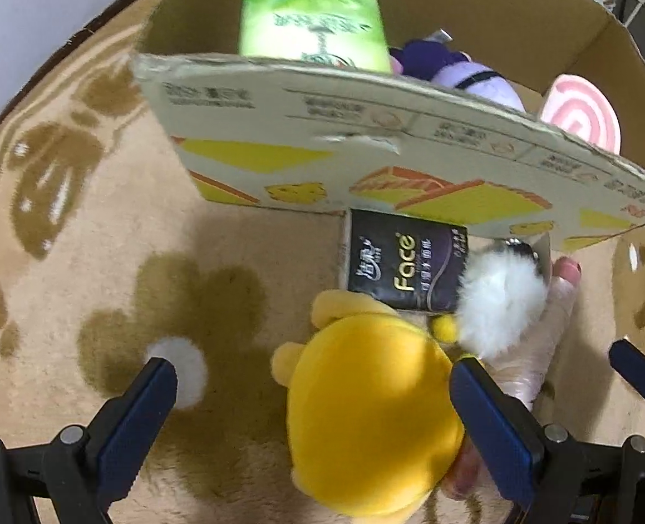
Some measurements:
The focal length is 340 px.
How long would a straight line from the surface at column 536, row 203 to the surface at column 298, row 11 be in cm? ~12.5 cm
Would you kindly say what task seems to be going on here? Small soft items seem to be getting sorted into or out of a box with a gripper.
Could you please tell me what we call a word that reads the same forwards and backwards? A palindrome
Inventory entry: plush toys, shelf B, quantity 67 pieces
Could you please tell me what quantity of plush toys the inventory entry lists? The entry lists 67 pieces of plush toys.
Work out which of the purple plush at column 462, row 74 and the cardboard box at column 374, row 136 is closer to the camera. The cardboard box
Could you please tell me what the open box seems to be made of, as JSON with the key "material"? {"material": "cardboard"}
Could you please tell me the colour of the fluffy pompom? White
